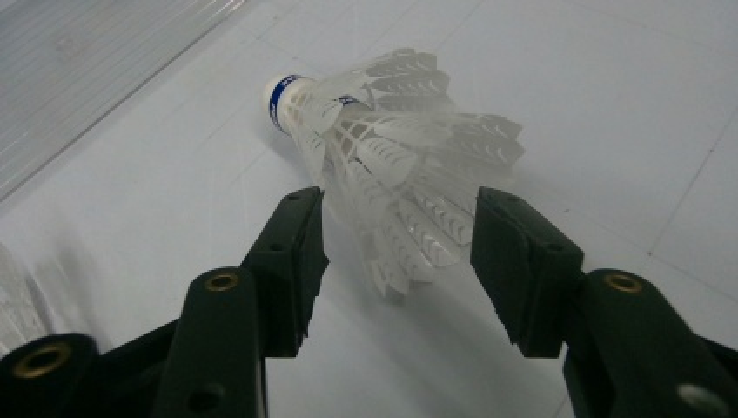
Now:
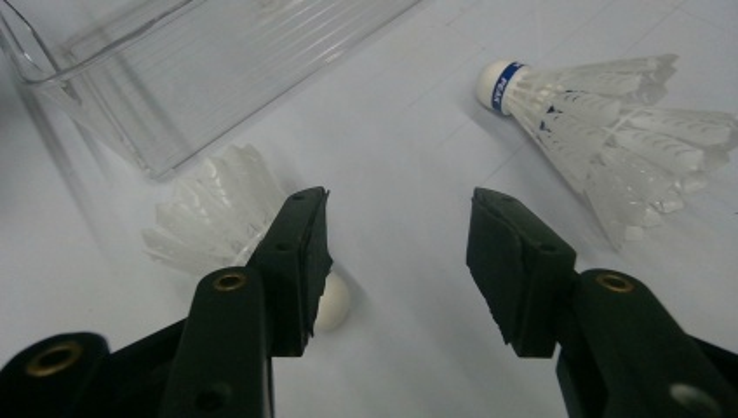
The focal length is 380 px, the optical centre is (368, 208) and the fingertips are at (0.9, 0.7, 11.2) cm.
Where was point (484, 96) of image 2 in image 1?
[270, 118]
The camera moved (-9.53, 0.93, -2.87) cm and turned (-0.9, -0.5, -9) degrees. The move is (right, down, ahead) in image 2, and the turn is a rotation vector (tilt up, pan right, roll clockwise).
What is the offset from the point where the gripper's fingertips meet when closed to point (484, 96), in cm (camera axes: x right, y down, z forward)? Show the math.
Same point in image 1: (270, 118)
Lens distortion: small
Without the rotation = (270, 118) rotated by (0.9, 0.5, 9) degrees = (289, 98)
Parallax in x = 289 - 484 = -195 px
Pixels from centre = 289 - 368 = -79 px
Depth = (focal length × move right - pixels from centre × move ahead) / parallax = (380 × (-9.53) - (-79) × (-2.87)) / (-195) = (-3621.4 - 226.73) / (-195) = -3848.13 / (-195) = 19.7 cm
Right of the camera = (x - centre x) × depth / focal length = (484 - 368) × 19.7 / 380 = 6.0 cm
Down from the camera = (y - centre y) × depth / focal length = (96 - 208) × 19.7 / 380 = -5.8 cm
Offset = (right, down, depth) - fingertips = (6.0, -5.8, 19.7) - (0.9, 0.7, 11.2) = (5.1, -6.5, 8.5) cm
Between the fingers? no
